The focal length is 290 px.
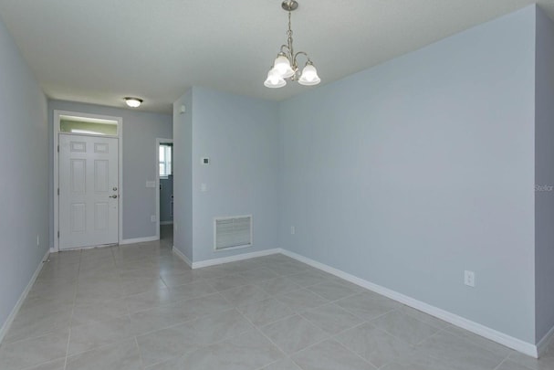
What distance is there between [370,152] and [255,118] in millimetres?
2017

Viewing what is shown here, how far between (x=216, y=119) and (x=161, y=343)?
2923mm

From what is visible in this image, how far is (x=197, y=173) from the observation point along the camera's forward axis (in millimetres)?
4046

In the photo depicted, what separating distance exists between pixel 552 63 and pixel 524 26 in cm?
46

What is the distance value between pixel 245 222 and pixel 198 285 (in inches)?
52.1

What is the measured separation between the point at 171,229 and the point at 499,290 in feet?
20.9

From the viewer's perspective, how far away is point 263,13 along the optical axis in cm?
217

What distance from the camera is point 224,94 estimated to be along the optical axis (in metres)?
4.26

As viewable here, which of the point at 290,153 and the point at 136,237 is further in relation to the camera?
the point at 136,237

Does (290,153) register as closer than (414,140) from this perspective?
No

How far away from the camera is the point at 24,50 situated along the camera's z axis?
2849 mm

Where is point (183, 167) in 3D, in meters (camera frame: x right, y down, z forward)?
(-1.39, -0.26, 4.35)

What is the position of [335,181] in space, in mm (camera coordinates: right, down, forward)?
(738, -45, 3709)

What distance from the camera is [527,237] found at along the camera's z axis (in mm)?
2090

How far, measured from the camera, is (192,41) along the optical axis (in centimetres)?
265

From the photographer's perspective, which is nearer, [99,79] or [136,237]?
[99,79]

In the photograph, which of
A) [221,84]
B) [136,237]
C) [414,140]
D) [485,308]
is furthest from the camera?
[136,237]

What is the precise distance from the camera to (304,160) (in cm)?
425

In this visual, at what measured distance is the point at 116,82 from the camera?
3.80 metres

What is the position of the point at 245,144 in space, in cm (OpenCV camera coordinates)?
(-49, -61, 447)

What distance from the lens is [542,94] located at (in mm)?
2151

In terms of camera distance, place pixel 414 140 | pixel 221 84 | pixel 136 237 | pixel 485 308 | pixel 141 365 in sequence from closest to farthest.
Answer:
pixel 141 365 < pixel 485 308 < pixel 414 140 < pixel 221 84 < pixel 136 237

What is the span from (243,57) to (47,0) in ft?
5.15
